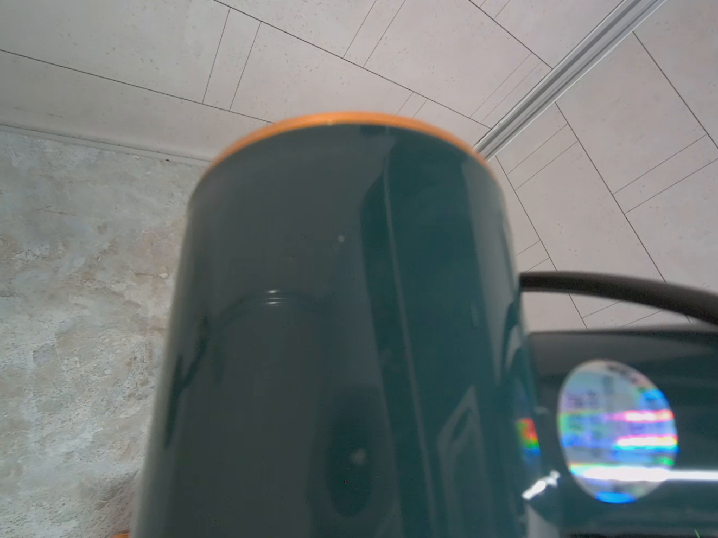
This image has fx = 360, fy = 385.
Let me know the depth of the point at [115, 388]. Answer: About 34.0 centimetres.
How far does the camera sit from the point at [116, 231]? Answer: I'd say 41.4 centimetres.
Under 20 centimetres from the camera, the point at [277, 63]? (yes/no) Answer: no
